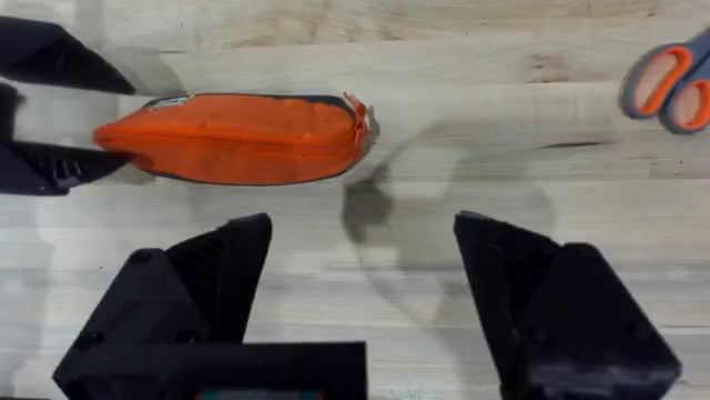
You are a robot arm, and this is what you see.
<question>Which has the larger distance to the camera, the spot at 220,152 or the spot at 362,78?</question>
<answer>The spot at 362,78</answer>
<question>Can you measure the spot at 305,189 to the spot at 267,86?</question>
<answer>Approx. 11 cm</answer>
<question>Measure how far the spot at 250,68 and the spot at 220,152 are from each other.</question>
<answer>Approx. 12 cm</answer>
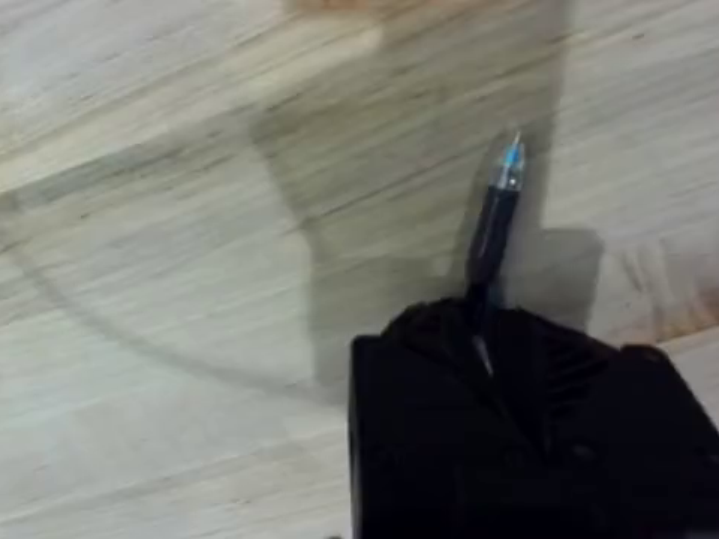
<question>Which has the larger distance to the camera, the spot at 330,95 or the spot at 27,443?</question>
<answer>The spot at 27,443</answer>
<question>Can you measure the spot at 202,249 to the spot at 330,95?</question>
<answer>Approx. 7 cm</answer>
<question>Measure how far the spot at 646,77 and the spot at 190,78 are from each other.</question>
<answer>Approx. 15 cm</answer>
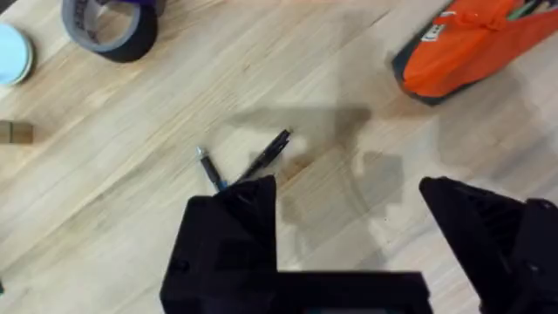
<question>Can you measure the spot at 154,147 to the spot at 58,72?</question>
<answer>Approx. 16 cm</answer>
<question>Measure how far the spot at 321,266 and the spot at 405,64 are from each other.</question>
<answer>Approx. 27 cm</answer>
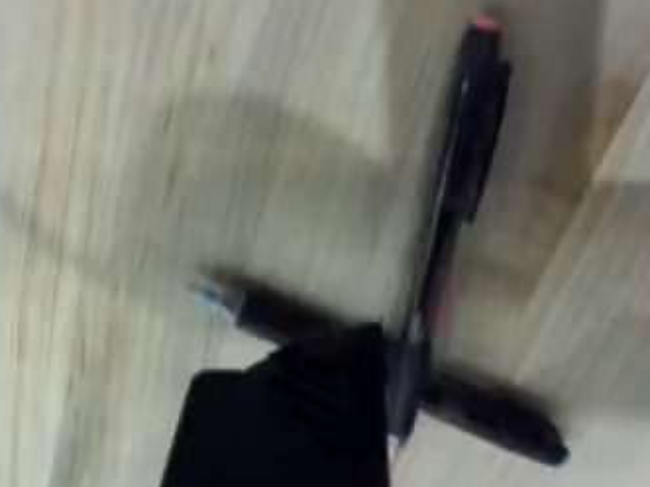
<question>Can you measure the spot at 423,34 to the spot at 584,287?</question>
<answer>Approx. 10 cm</answer>
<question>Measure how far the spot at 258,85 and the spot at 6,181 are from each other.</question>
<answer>Approx. 8 cm</answer>
